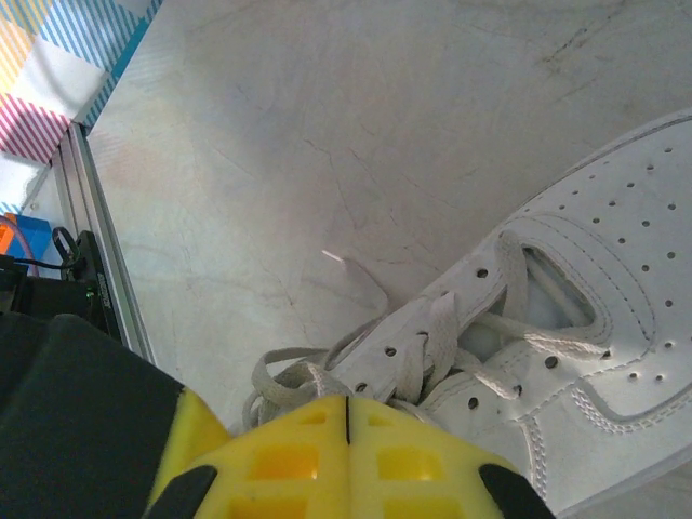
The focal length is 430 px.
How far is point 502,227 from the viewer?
0.142m

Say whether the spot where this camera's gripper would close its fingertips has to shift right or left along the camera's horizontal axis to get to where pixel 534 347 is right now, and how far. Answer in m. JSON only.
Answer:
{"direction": "right", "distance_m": 0.054}

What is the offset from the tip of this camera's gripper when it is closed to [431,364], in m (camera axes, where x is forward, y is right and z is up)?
(0.030, 0.025, 0.005)

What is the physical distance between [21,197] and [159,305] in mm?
455

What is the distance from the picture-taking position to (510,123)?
21.3 centimetres

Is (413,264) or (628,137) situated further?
(413,264)

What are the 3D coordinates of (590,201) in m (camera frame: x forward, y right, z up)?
(0.130, 0.077, 0.018)

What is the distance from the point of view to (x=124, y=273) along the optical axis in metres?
0.427

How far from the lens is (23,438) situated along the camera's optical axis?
0.080 meters

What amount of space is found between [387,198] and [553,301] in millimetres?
140

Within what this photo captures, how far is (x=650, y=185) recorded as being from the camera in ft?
0.405

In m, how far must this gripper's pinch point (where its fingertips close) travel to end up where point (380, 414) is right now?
0.014

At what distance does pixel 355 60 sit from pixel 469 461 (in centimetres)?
27.8

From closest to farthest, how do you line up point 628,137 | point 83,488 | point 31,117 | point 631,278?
1. point 83,488
2. point 631,278
3. point 628,137
4. point 31,117

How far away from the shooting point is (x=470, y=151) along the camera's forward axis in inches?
8.80

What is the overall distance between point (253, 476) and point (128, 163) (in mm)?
481

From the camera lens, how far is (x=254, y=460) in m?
0.068

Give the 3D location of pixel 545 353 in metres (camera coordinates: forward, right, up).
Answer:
(0.122, 0.059, -0.027)

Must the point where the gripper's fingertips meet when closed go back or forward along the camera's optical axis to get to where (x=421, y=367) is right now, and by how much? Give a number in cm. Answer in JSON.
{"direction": "forward", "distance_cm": 3.2}

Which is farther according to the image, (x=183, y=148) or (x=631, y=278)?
(x=183, y=148)

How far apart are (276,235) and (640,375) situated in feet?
0.758

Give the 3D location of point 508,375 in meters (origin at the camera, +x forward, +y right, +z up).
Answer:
(0.123, 0.049, -0.033)

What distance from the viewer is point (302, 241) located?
0.938 feet

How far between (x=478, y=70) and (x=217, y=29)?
0.286m

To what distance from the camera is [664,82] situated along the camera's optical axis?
0.176 m

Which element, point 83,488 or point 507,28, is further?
point 507,28

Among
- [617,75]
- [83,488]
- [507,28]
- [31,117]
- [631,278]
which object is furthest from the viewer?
[31,117]
